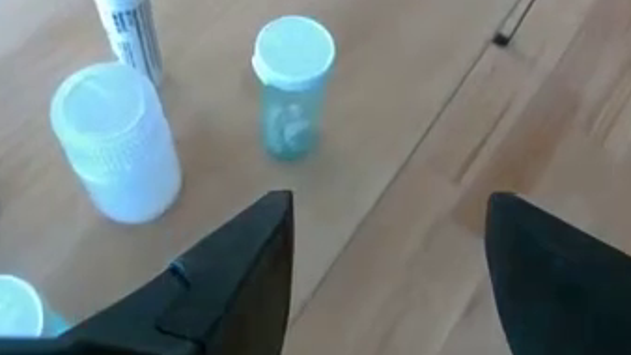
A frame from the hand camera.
If the picture were mirrored top-to-bottom, would the green-tinted bottle at pixel column 292, row 88 then sit nearer the bottom edge than the slim white tube at pixel column 124, row 4?
[1] yes
[2] no
Answer: [2]
After a pan to centre the slim white tube at pixel column 124, row 4 that goes twice as far as needed, on which side of centre does the slim white tube at pixel column 124, row 4 end up, right or left?
[1] left
[2] right
Answer: [2]
If a push sent the slim white tube at pixel column 124, row 4 sliding toward the green-tinted bottle at pixel column 292, row 88, which direction would it head from the camera's viewpoint, left or right?
[1] right
[2] left
Answer: [1]
If the green-tinted bottle at pixel column 292, row 88 should be pushed toward the white-capped bottle at pixel column 114, row 142, do the fingers go on its left or right side in the camera image?
[1] right
[2] left
Answer: [1]
If a hook dragged the white-capped bottle at pixel column 114, row 142 horizontally until it reached the nearer side edge of the picture, would it move left or right?
[1] left
[2] right
Answer: [1]
